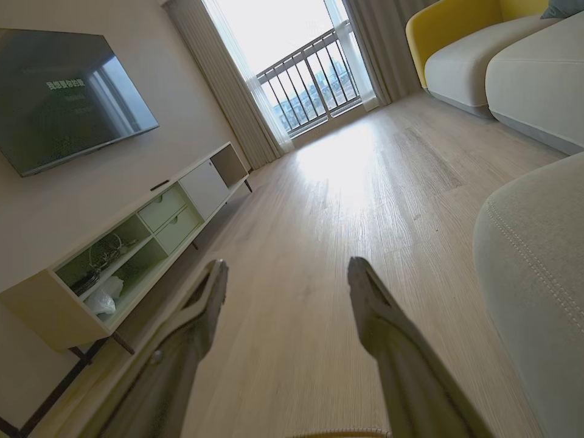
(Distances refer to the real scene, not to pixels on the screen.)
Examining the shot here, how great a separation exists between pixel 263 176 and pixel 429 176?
6.427ft

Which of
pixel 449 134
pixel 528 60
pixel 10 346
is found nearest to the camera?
pixel 528 60

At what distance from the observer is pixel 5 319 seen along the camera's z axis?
1.158 metres

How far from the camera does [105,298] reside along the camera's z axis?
1258 millimetres

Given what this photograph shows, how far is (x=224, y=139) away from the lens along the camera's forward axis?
3.280 metres

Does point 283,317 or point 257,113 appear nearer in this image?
point 283,317

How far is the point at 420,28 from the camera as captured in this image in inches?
88.65

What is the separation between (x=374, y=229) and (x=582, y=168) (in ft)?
2.733

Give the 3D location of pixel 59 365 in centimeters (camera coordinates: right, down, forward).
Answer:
(-102.5, 64.9, 127.5)

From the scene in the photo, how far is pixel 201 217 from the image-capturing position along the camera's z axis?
190.5cm

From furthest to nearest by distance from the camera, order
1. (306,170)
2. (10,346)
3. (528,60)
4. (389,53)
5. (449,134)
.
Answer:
(389,53)
(306,170)
(449,134)
(10,346)
(528,60)

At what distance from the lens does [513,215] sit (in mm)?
397

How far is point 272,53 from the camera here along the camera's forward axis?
3320mm

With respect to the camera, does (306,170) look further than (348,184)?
Yes

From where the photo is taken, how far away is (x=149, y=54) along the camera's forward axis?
2610 mm

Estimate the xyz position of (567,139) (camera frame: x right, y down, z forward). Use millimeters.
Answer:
(808, -235, 877)

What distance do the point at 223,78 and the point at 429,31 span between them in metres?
2.071

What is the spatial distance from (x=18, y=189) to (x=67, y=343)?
0.760 metres

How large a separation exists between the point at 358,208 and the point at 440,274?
62.3 cm

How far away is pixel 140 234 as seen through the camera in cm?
152.2

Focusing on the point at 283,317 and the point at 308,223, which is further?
the point at 308,223

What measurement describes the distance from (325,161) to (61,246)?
1808mm

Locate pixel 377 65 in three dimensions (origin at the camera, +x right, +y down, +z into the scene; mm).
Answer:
(873, -1569, 3083)
